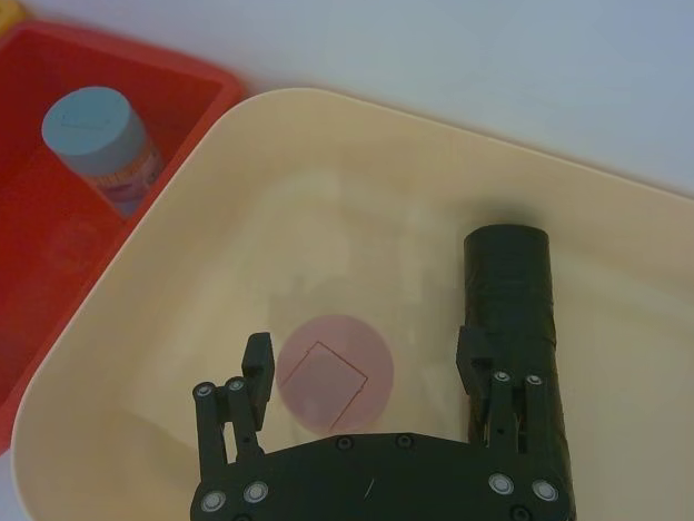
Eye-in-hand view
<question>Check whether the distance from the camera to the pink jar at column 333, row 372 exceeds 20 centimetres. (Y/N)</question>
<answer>Y</answer>
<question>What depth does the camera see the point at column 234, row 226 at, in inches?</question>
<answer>The point at column 234, row 226 sits about 11.6 inches away.</answer>
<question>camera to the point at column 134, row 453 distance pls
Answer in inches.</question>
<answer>About 9.5 inches from the camera.</answer>
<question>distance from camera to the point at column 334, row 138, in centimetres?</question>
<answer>It's 27.7 centimetres away.</answer>
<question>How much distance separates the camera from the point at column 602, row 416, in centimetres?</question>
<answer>I'd say 24.5 centimetres.</answer>
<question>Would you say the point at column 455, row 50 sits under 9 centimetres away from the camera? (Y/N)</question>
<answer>N</answer>
